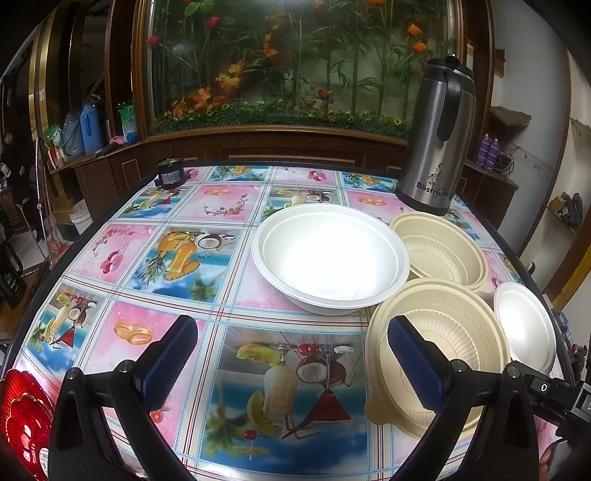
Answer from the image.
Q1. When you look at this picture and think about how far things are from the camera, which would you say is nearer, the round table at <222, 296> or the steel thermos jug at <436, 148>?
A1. the round table

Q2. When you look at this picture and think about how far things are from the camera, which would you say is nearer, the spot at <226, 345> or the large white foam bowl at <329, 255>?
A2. the spot at <226, 345>

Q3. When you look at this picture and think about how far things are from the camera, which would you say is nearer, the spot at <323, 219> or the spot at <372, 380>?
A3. the spot at <372, 380>

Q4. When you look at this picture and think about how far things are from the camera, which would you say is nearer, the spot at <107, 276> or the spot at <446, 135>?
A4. the spot at <107, 276>

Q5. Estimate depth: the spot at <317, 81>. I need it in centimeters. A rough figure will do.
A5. approximately 91 centimetres

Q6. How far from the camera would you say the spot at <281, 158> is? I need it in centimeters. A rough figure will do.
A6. approximately 110 centimetres

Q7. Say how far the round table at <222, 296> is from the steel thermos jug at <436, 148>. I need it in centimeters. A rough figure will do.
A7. approximately 40 centimetres

